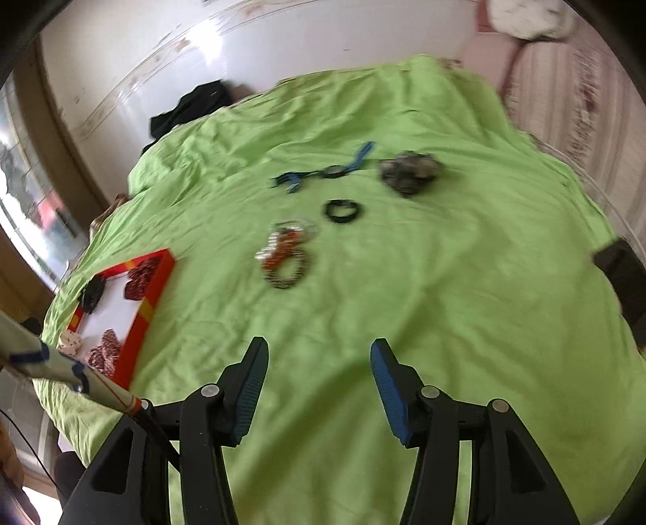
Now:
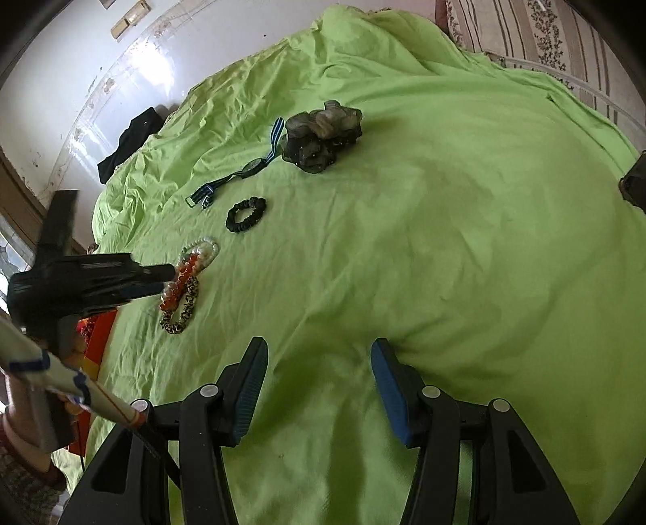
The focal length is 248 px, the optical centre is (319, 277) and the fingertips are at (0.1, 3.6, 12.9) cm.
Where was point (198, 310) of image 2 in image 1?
[309, 273]
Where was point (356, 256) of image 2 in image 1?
[443, 263]
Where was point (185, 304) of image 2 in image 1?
[296, 267]
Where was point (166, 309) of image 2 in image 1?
[270, 268]
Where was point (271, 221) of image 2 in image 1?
[369, 223]
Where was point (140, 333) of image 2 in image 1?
[231, 284]
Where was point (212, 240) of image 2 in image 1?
[310, 222]
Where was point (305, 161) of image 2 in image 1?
[400, 188]
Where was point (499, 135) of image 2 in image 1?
[525, 207]
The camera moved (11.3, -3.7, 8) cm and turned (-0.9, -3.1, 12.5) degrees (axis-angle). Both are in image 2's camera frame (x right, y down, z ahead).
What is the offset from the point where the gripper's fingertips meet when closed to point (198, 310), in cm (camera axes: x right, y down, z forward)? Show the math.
Match in image 1: (309, 273)
Lens distortion: too large to triangulate
Estimated depth ≈ 20.4 cm
Right of the camera ≈ -10.9 cm
Down from the camera ≈ 3.0 cm
From the fingertips = (right, down, depth) − fingertips = (-10.9, 3.0, 20.4) − (0.1, 3.6, 12.9) = (-11.0, -0.6, 7.5) cm
Would the fingertips close on that exact spot? no
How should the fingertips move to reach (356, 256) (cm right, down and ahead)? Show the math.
Match in image 1: (443, 263)
Lens distortion: too large to triangulate
Estimated depth ≈ 15.1 cm
Right of the camera = (x − centre x) × depth ÷ focal length = (356 − 319) × 15.1 ÷ 248 = 2.3 cm
Down from the camera = (y − centre y) × depth ÷ focal length = (256 − 277) × 15.1 ÷ 248 = -1.3 cm
From the fingertips = (right, down, depth) − fingertips = (2.3, -1.3, 15.1) − (0.1, 3.6, 12.9) = (2.2, -4.9, 2.2) cm
Would the fingertips close on that exact spot? no
